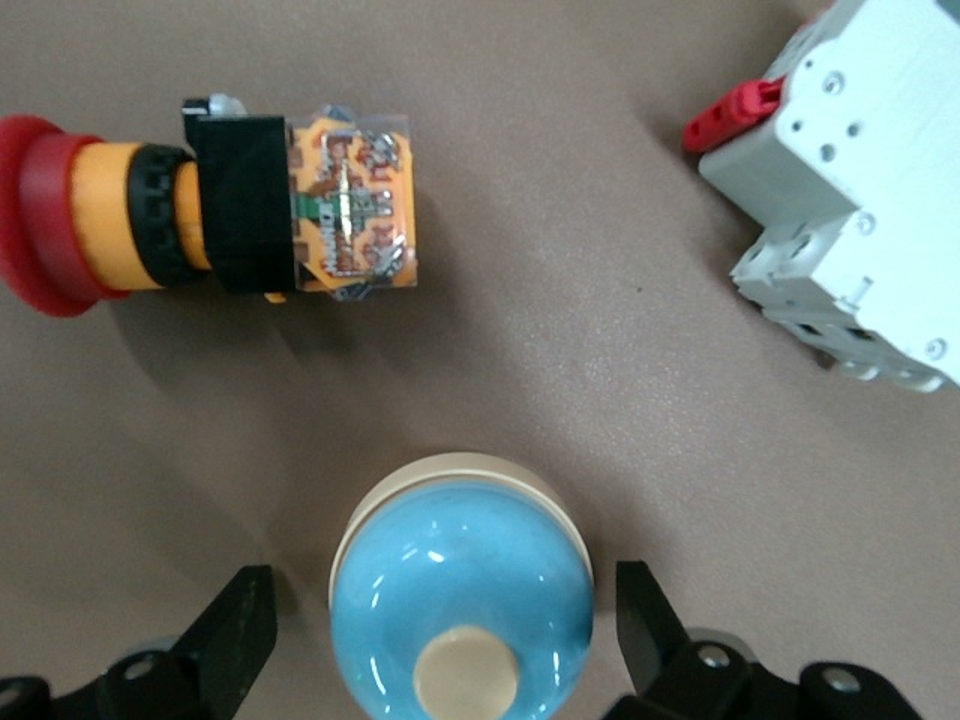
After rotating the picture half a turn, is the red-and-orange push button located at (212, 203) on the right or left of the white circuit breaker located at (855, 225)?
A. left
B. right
B
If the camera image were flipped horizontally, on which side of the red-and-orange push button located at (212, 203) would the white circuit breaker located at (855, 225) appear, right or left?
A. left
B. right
A
